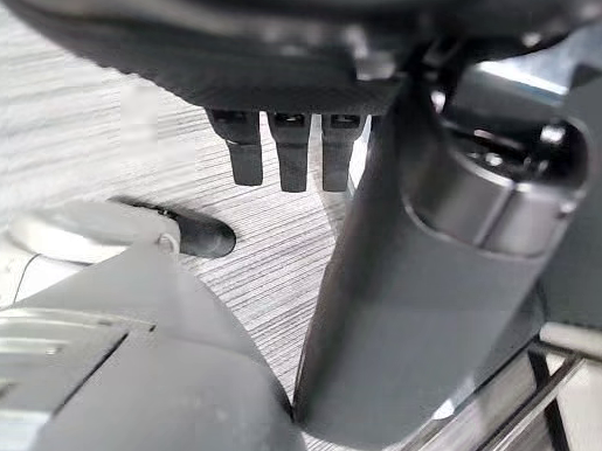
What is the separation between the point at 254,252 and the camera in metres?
0.627

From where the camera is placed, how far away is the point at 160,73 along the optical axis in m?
0.066

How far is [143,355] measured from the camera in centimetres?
12.0

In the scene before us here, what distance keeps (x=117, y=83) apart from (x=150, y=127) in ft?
0.255

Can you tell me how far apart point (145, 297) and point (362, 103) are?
134 mm

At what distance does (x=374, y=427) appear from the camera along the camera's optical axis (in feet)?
0.307

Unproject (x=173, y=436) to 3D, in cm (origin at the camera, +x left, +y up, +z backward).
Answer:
(3.3, -5.5, -9.4)

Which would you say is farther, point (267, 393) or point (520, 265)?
point (267, 393)

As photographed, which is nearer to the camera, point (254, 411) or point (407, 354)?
point (407, 354)

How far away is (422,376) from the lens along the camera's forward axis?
0.256 ft

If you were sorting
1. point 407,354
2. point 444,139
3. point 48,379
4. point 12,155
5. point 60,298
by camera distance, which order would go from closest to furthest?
point 444,139 < point 407,354 < point 48,379 < point 60,298 < point 12,155

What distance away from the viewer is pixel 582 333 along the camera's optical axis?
630mm

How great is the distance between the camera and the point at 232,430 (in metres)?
0.103

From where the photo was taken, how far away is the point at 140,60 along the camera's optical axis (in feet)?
0.201

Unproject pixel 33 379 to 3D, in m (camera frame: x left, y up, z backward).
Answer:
(0.074, -0.042, -0.102)

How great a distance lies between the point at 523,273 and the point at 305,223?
23.91 inches

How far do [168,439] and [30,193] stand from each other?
564 millimetres

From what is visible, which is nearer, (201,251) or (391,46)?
(391,46)

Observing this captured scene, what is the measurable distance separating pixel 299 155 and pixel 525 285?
99mm

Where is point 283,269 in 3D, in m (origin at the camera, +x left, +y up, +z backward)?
(0.031, -0.080, -0.646)

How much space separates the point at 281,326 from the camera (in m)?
0.640

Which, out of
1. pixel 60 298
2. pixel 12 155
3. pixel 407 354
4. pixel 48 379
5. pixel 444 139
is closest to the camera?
pixel 444 139

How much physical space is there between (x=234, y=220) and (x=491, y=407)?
0.785 meters
